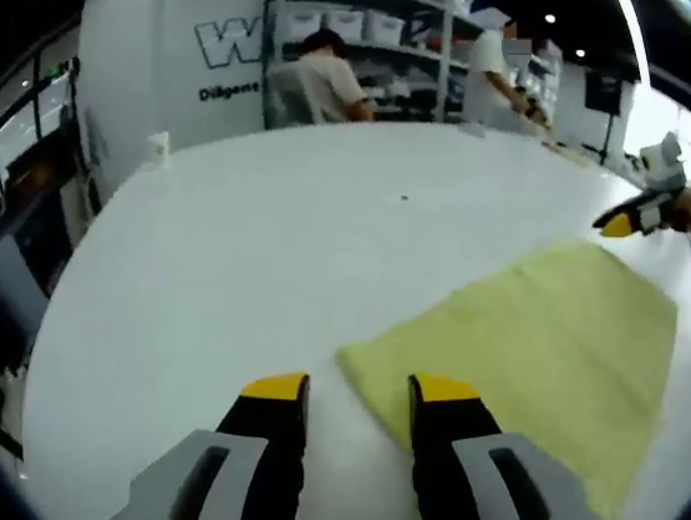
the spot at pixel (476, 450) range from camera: 0.053 meters
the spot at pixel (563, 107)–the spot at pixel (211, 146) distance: 4.930 meters
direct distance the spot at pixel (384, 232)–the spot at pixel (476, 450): 0.230 meters
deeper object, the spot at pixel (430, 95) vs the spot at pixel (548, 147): the spot at pixel (430, 95)
